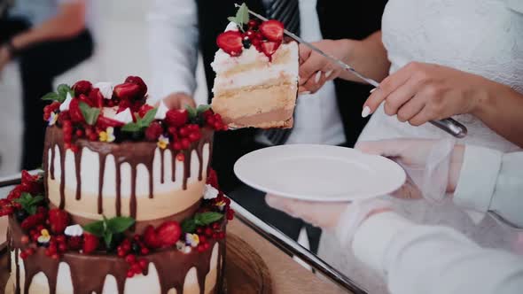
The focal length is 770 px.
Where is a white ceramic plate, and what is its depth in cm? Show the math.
Location: (319, 173)
Opposite edges: (234, 167), (404, 178)
Apparent size = √((404 − 234)² + (178 − 167)²) = 170 px
Actual size ≈ 18.9 cm
Distance from the camera = focal length × actual size ÷ apparent size = 770 × 18.9 ÷ 170 = 85.6 cm
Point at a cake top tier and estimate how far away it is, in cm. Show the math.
Location: (123, 115)
Opposite edges: (45, 106), (226, 127)
Apparent size = √((226 − 45)² + (127 − 106)²) = 182 px
Actual size ≈ 19.8 cm
Distance from the camera = focal length × actual size ÷ apparent size = 770 × 19.8 ÷ 182 = 83.8 cm
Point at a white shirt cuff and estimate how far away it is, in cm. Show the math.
Location: (478, 178)
Opposite edges: (469, 209), (485, 148)
Apparent size = √((485 − 469)² + (209 − 148)²) = 63 px
Actual size ≈ 7.1 cm
Distance from the camera = focal length × actual size ÷ apparent size = 770 × 7.1 ÷ 63 = 86.8 cm
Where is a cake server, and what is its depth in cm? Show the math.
Location: (441, 124)
Opposite edges: (236, 3), (464, 135)
Apparent size = √((464 − 236)² + (135 − 3)²) = 263 px
Actual size ≈ 31.8 cm
Distance from the camera = focal length × actual size ÷ apparent size = 770 × 31.8 ÷ 263 = 93.1 cm
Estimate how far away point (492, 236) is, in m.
1.027
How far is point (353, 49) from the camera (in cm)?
123.7
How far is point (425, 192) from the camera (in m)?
0.891
